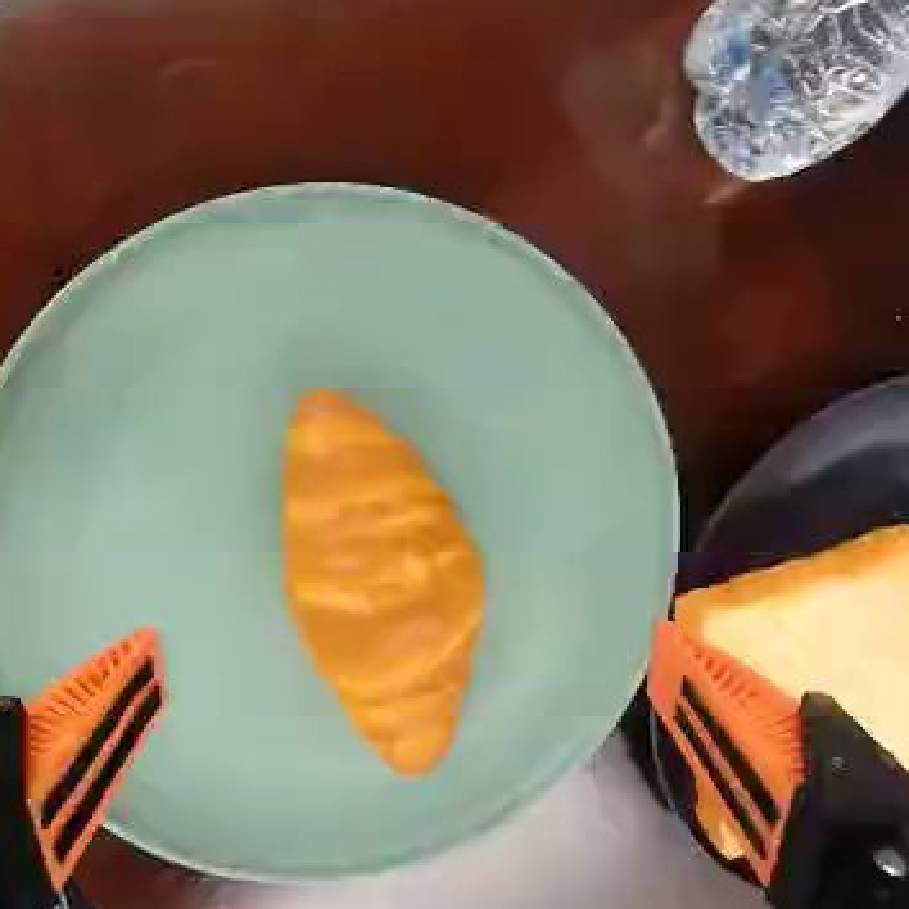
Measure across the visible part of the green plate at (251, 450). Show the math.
Real size ≈ 25.4 cm
Edge pixels: (90, 269), (547, 783)
Apparent size = √((547 - 90)² + (783 - 269)²) = 688 px
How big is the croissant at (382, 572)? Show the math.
Real size ≈ 11.9 cm
Edge pixels: (382, 424), (382, 756)
Apparent size = 756 - 424 = 332 px
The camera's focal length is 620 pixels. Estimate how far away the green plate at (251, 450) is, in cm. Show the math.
Distance from the camera = focal length × real size / apparent size = 620 × 25.4 / 688 = 22.9 cm
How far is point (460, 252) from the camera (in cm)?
21.2
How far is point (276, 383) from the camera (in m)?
0.217
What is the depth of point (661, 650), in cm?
17.9
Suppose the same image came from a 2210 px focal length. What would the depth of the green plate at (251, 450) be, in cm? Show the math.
Distance from the camera = focal length × real size / apparent size = 2210 × 25.4 / 688 = 81.6 cm
